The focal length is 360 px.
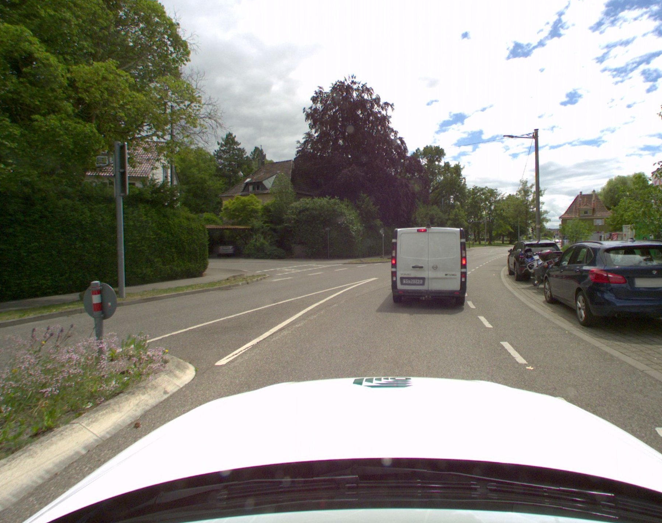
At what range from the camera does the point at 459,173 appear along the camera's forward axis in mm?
63123

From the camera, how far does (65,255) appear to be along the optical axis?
43.7 ft

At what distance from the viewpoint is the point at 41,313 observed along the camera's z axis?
918 cm

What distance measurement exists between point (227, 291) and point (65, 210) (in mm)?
6083

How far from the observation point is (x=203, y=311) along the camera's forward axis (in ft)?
28.7

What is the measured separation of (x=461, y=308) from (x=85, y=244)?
42.8 feet

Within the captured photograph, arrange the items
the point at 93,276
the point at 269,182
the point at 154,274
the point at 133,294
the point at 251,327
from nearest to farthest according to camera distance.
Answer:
the point at 251,327 → the point at 133,294 → the point at 93,276 → the point at 154,274 → the point at 269,182

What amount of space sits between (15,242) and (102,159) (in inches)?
140

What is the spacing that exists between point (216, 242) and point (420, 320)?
32.7 m

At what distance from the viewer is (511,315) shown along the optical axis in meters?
7.14

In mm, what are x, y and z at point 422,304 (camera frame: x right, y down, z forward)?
(2349, 1059, 8813)

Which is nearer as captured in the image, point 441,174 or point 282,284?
point 282,284

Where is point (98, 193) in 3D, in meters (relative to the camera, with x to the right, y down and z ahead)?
(-8.58, -2.55, 14.50)

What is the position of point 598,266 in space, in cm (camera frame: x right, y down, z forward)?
(461, 10, 558)

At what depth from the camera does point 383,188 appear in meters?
41.0

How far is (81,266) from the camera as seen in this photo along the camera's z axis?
45.2 ft

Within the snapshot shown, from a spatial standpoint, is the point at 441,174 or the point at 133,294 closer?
the point at 133,294

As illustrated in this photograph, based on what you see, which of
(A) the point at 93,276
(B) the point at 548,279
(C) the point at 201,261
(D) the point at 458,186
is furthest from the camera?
(D) the point at 458,186

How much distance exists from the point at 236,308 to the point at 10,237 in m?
8.14

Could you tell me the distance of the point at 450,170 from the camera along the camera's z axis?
197 ft

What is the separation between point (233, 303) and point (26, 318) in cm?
413

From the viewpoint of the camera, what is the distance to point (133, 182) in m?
34.4

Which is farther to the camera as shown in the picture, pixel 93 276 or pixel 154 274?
pixel 154 274
